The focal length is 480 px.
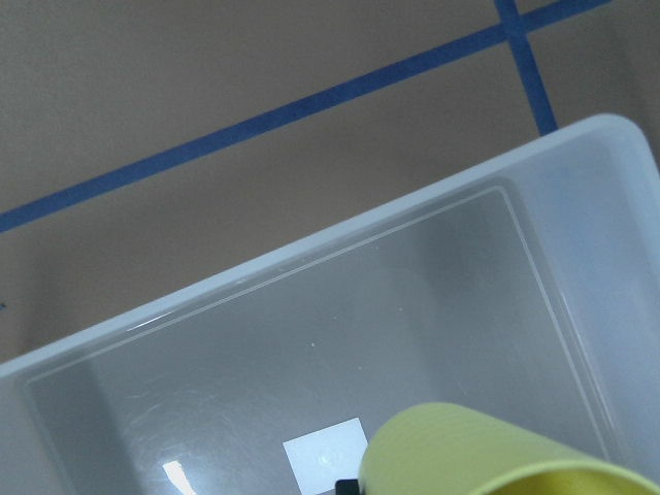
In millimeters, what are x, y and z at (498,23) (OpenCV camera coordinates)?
(88, -119, 250)

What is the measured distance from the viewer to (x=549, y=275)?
0.843ft

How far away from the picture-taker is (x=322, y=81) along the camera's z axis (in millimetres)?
254

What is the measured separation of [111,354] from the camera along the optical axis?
0.265 metres

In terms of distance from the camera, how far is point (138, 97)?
0.841 ft

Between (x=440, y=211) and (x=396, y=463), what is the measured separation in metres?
0.144

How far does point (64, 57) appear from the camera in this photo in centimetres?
25.6

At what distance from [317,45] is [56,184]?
0.159 metres

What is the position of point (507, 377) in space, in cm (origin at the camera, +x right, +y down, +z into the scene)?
(9.7, 7.0, 26.1)

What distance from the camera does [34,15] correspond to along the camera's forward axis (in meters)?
0.255

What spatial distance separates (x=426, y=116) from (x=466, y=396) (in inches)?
6.03

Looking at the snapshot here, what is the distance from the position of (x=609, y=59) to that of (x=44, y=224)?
1.032 ft

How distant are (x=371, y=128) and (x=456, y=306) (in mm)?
106

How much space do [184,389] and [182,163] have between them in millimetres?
124

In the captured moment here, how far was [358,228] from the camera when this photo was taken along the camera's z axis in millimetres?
159

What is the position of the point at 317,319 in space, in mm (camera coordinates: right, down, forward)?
(-7, 38, 262)

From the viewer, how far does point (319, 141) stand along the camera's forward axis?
0.256 m

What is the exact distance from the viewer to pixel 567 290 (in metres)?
0.258
